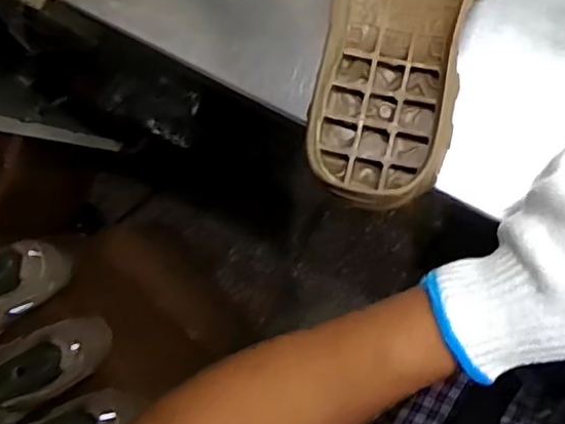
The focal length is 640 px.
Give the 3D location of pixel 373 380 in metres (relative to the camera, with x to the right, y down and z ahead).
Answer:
(0.050, 0.093, 0.355)

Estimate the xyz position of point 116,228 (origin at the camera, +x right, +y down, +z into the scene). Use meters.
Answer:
(-0.286, 0.028, 1.134)

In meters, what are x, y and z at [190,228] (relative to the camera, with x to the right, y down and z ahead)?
(-0.163, 0.029, 1.161)

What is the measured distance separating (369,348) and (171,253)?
84.5cm

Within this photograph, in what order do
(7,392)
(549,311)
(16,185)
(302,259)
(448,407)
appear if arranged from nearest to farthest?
(549,311) < (448,407) < (7,392) < (16,185) < (302,259)

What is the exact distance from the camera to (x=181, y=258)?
1.17m

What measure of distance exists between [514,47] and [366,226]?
2.340 ft

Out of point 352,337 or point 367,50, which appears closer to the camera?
point 352,337

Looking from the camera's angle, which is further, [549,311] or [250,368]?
[250,368]

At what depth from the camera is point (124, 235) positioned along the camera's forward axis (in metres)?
1.14

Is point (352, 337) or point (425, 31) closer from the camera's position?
point (352, 337)

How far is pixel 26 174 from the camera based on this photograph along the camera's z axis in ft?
3.28

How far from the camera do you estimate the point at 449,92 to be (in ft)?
1.29

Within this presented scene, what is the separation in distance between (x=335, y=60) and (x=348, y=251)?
729mm

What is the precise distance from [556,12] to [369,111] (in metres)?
0.14

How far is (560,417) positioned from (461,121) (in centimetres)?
27.6

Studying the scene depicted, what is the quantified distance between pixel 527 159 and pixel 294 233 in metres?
0.71

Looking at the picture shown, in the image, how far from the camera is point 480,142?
41.8cm

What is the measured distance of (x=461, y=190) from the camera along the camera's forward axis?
41.8 centimetres

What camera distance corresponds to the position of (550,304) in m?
0.32

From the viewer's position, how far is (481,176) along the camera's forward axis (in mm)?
417

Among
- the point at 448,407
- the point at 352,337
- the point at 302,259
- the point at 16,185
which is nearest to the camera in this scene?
the point at 352,337

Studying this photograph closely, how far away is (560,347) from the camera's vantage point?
0.32 meters
